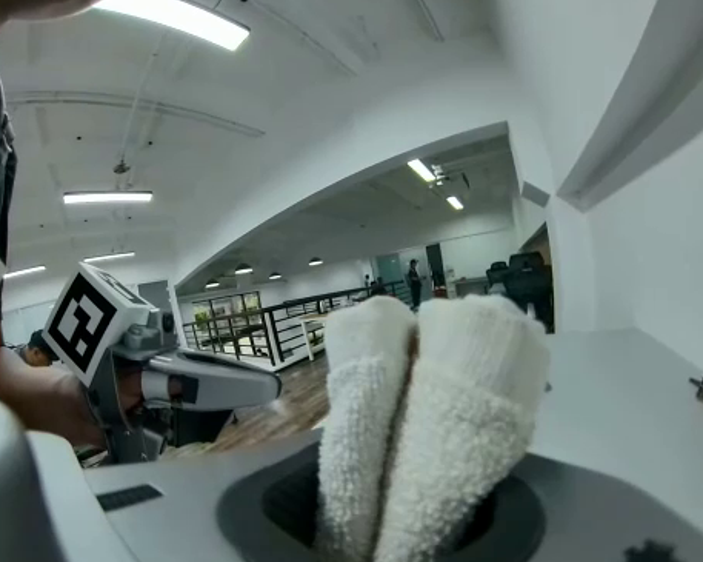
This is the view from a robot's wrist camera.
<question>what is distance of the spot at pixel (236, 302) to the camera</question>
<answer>about 6.02m</answer>
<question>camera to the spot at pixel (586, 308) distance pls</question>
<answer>about 1.02m</answer>
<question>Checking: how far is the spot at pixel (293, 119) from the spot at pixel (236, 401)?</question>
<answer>about 3.32m</answer>
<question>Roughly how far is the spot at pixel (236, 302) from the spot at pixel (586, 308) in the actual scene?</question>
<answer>about 6.78m</answer>
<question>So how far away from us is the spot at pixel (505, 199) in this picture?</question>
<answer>about 4.89m</answer>
